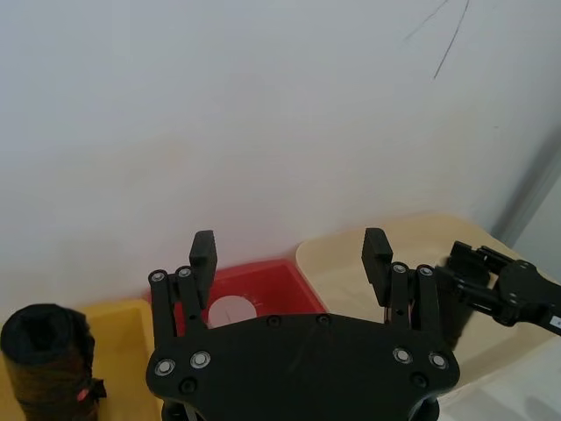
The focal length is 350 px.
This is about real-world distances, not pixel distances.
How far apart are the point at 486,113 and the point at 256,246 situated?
441mm

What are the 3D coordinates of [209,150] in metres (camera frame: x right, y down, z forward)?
(-0.069, -0.060, 0.337)

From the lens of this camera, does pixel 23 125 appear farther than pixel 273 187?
No

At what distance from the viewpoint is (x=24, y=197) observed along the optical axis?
27.7 cm

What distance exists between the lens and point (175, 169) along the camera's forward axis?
327mm

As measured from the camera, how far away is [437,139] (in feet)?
1.762

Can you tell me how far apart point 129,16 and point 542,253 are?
3.290ft

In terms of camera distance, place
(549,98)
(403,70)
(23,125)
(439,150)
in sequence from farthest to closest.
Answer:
(549,98)
(439,150)
(403,70)
(23,125)

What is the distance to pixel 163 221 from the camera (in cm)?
35.0

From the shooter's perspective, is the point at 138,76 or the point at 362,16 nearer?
the point at 138,76

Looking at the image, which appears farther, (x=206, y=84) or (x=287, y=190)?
(x=287, y=190)

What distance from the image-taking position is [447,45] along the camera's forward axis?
1.441 ft

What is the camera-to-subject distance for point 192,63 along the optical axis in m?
0.292

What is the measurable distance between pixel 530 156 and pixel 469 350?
481 mm

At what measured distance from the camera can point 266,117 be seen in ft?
1.169

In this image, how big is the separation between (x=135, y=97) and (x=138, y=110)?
0.035 feet

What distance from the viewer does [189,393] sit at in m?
0.096

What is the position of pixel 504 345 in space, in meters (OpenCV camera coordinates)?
(0.325, 0.192, 0.493)

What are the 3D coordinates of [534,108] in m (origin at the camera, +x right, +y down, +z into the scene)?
(0.469, -0.191, 0.629)

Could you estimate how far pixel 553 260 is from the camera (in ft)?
2.752

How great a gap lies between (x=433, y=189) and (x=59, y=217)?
1.845 ft

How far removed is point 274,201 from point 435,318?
0.301m

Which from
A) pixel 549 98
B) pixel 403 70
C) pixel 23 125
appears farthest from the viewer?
pixel 549 98
